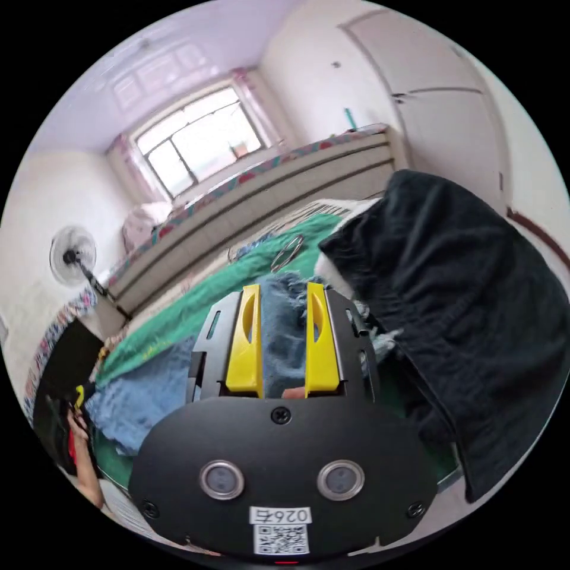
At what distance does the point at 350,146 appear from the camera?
3.996ft

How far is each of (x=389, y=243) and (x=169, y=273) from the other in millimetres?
1644

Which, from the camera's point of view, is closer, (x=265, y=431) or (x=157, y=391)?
(x=265, y=431)

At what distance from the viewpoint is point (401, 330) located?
0.163 metres

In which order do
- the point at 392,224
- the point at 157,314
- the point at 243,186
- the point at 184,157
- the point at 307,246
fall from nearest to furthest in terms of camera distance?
the point at 392,224, the point at 307,246, the point at 157,314, the point at 243,186, the point at 184,157

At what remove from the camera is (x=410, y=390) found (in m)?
0.144

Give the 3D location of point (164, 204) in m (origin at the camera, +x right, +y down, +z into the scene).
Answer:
(-2.152, -1.456, 2.235)

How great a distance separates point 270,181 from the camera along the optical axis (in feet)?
3.971

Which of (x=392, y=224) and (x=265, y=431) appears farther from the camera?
(x=392, y=224)

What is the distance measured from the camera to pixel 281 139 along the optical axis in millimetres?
2471

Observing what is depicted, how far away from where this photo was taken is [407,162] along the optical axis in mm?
1251

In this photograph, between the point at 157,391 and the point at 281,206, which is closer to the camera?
the point at 157,391

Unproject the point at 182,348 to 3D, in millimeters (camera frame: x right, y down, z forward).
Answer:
(-279, 160, 377)

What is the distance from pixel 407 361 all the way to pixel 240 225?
4.707 ft

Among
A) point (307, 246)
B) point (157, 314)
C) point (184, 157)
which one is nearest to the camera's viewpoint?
point (307, 246)

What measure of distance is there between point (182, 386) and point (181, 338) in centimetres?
17.7

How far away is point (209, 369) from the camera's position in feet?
0.210

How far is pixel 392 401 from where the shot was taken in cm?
15.3

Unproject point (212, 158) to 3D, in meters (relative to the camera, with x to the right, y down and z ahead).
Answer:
(-1.443, -2.479, 2.454)

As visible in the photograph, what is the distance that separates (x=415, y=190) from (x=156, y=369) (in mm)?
771

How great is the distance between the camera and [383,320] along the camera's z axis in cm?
18.4

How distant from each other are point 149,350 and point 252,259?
0.529 m

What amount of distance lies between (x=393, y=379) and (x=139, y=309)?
2.056 meters
